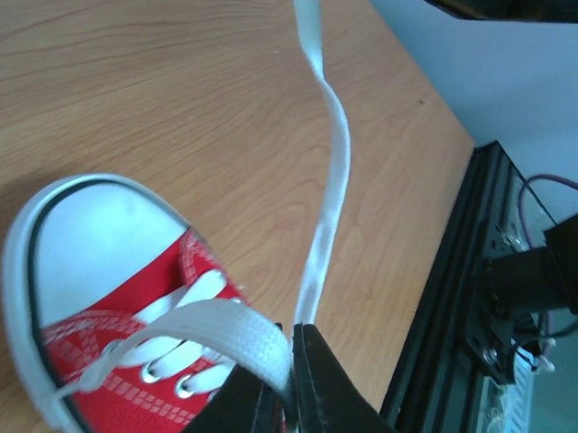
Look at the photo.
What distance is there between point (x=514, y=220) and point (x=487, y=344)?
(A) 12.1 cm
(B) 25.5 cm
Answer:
B
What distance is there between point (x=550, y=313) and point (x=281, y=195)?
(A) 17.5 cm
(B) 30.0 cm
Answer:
B
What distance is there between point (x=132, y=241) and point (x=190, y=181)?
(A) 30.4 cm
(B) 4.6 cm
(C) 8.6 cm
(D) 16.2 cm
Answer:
C
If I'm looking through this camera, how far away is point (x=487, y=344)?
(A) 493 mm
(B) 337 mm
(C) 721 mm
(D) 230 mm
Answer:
B
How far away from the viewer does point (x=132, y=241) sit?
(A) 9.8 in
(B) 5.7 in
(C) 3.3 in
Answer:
B
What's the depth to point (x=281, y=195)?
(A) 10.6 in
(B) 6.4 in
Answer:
A
